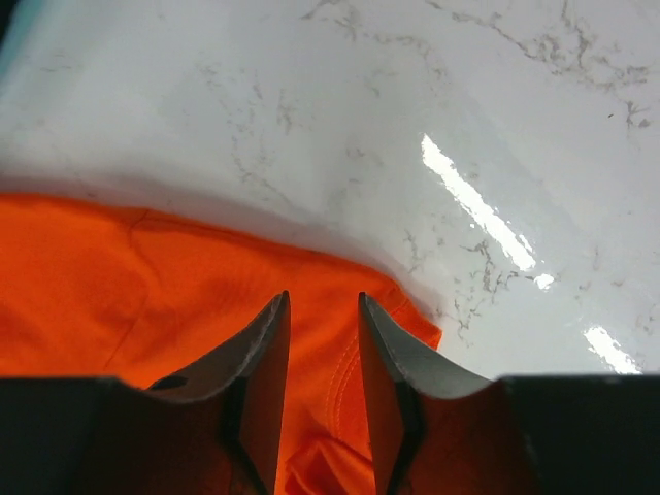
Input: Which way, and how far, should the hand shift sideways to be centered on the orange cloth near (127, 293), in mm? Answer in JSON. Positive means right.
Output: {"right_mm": -92}
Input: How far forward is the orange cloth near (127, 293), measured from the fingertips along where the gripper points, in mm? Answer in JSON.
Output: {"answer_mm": 26}
